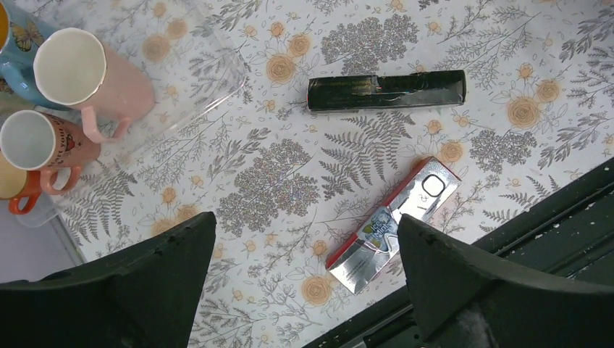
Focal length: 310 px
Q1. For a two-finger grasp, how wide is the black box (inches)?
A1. 1.5

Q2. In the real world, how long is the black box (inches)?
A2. 7.3

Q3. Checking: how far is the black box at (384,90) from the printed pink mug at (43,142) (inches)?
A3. 16.4

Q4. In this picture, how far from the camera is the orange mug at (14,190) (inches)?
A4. 15.3

